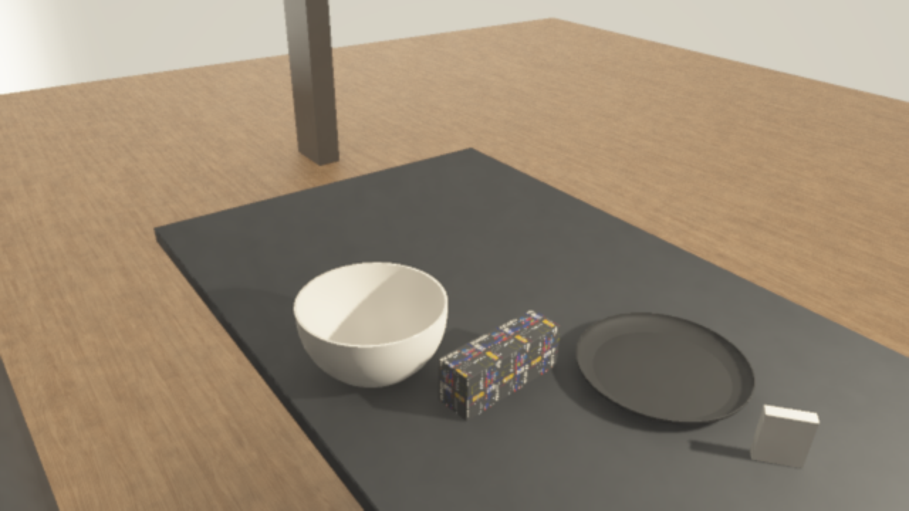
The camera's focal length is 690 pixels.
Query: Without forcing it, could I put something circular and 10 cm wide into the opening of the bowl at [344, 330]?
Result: yes
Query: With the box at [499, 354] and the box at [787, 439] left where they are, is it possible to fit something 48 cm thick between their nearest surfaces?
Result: no
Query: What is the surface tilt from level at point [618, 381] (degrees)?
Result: 0 degrees
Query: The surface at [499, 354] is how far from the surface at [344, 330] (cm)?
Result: 23 cm
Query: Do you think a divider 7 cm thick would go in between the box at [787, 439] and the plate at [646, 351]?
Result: no
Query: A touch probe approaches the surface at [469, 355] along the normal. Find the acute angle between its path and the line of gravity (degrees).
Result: 0 degrees
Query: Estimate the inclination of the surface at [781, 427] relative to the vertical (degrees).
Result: 0 degrees
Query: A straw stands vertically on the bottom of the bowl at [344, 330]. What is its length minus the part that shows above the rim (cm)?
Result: 10 cm
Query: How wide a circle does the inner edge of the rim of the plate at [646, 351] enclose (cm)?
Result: 22 cm
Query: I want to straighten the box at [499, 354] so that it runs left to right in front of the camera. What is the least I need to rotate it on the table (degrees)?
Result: 42 degrees
